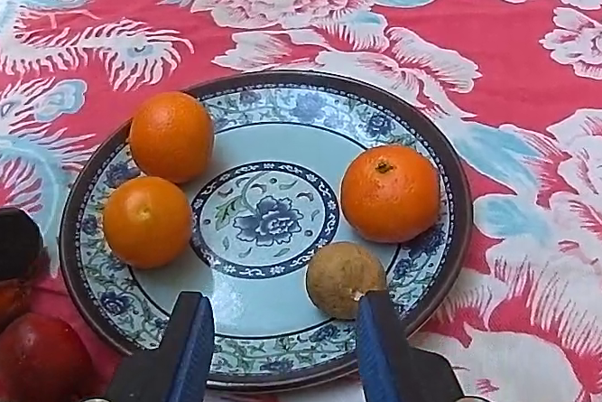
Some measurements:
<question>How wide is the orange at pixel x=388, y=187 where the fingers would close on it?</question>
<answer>I'd estimate 3.3 cm.</answer>
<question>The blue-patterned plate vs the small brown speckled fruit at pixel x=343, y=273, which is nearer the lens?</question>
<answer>Should be the small brown speckled fruit.</answer>
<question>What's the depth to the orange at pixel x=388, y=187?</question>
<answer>Roughly 17.6 cm from the viewpoint.</answer>
